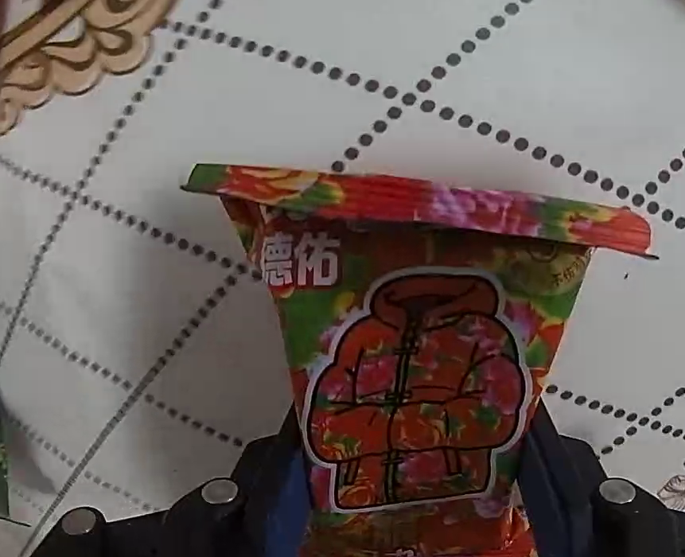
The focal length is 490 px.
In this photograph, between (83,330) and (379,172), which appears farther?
(83,330)

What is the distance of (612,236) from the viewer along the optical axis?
2.45 inches

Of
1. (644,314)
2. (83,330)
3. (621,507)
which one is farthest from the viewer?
(83,330)

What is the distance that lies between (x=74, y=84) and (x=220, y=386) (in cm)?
8.2

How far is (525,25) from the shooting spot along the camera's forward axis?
8.1 cm

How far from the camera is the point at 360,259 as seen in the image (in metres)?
0.082

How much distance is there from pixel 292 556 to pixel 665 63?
119 millimetres

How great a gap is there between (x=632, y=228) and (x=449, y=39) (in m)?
0.050

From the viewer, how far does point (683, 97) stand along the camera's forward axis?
0.253 feet

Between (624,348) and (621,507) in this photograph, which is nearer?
(621,507)

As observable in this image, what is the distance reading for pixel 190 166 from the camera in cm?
10.1

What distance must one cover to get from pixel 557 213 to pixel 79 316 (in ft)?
0.371

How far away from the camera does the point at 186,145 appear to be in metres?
0.099

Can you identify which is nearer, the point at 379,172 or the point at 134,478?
the point at 379,172

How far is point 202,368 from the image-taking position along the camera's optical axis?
11.1 cm

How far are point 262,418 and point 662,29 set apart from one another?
0.408ft

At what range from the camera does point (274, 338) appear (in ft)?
0.354

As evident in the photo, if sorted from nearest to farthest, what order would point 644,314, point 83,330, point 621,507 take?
point 621,507 → point 644,314 → point 83,330

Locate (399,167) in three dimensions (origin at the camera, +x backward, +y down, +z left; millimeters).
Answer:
(-93, -21, -11)

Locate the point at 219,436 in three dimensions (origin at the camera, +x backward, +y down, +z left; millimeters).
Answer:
(-117, 39, 32)

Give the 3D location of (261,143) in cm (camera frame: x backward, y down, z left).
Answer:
(-9.6, -2.7, 1.7)

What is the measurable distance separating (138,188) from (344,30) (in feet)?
0.184

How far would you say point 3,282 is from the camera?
11.8 centimetres
